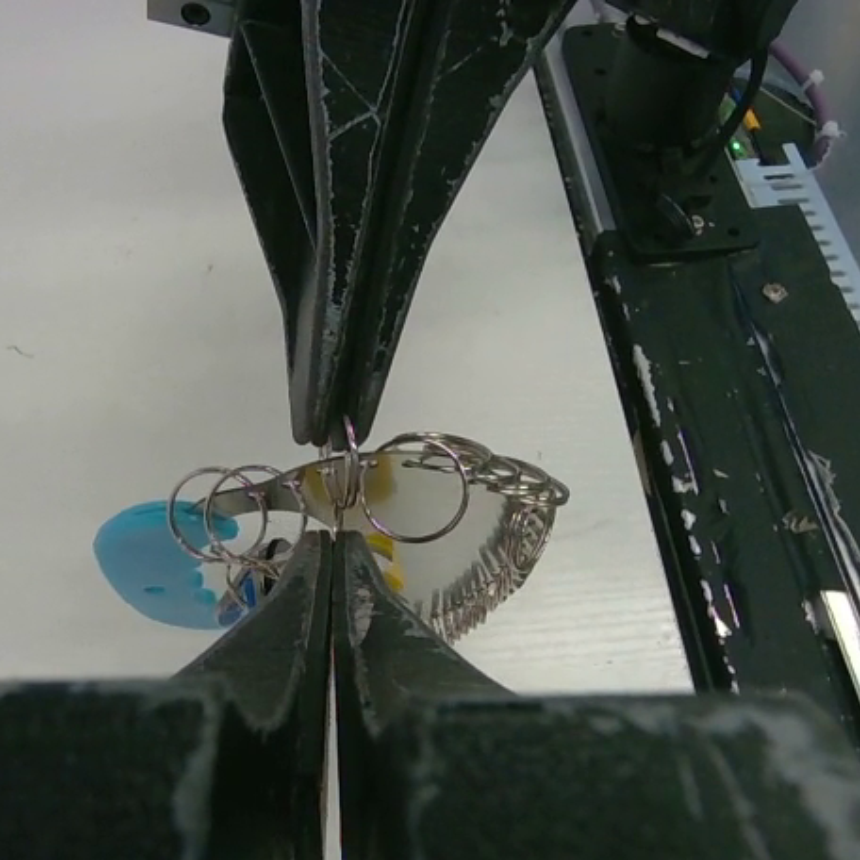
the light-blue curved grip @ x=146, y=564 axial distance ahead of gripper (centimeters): 1.6
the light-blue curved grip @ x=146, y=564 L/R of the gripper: left
